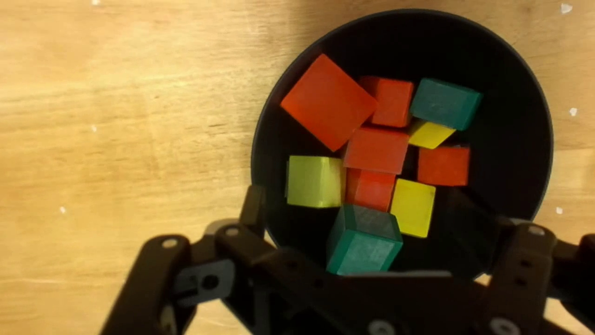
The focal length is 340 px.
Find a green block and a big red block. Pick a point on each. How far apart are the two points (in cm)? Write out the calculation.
Green block: at (444, 103), depth ≈ 20.7 cm
Big red block: at (329, 103), depth ≈ 20.6 cm
Offset in the image plane ≈ 7.0 cm
Depth offset = 20.7 - 20.6 = 0.1 cm
Total distance = sqrt(offset in the image plane^2 + depth offset^2) = sqrt(7.0^2 + 0.1^2) = 7.0 cm
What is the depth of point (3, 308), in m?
0.29
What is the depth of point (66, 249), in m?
0.28
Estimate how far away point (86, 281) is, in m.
0.29
